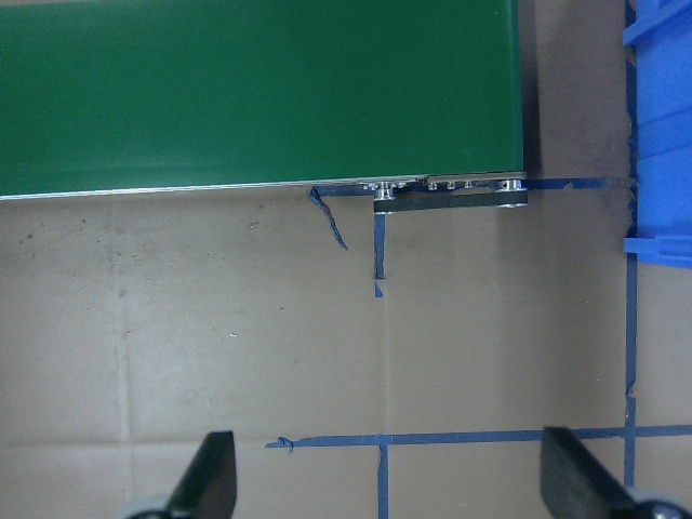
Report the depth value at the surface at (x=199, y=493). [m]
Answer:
0.113 metres
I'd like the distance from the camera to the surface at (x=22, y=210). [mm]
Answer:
472 millimetres
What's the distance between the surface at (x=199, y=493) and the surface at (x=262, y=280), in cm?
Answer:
36.8 centimetres
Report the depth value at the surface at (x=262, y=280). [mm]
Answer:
477 millimetres
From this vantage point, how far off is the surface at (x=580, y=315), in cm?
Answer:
47.9 centimetres
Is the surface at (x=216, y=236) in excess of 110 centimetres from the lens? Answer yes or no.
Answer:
no
